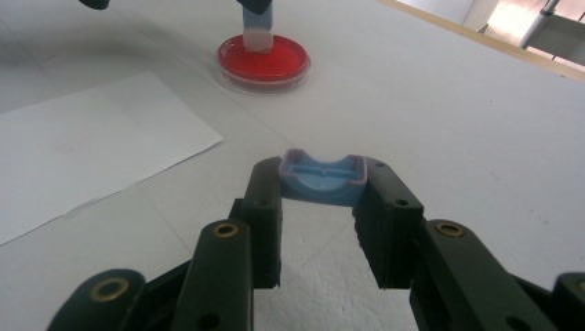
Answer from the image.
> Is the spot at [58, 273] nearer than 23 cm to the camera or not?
Yes.
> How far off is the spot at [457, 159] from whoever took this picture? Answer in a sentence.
Relative to the camera, the spot at [457, 159] sits at a depth of 20.8 cm.
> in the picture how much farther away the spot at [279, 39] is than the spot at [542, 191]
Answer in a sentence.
With the spot at [542, 191] set to zero depth, the spot at [279, 39] sits at 7.4 cm.
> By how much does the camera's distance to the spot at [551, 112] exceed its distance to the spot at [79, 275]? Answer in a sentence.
The offset in depth of the spot at [551, 112] relative to the spot at [79, 275] is 12.9 cm.
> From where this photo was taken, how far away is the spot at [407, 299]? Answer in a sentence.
The estimated depth of the spot at [407, 299] from the camera is 13.8 cm.
